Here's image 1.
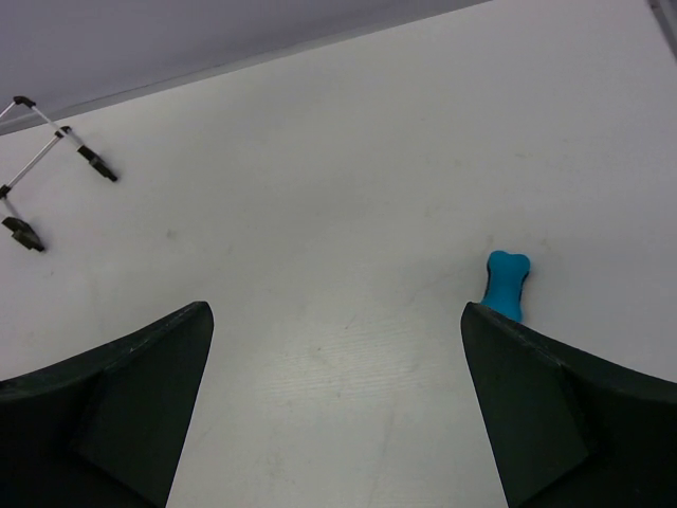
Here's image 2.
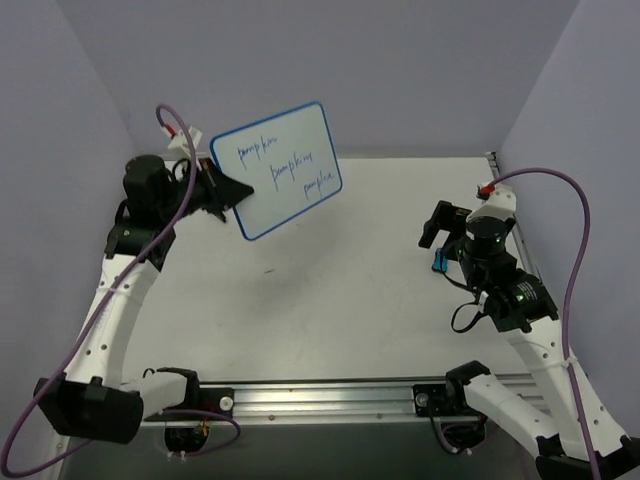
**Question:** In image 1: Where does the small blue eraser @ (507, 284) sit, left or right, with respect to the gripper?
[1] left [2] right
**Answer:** [2] right

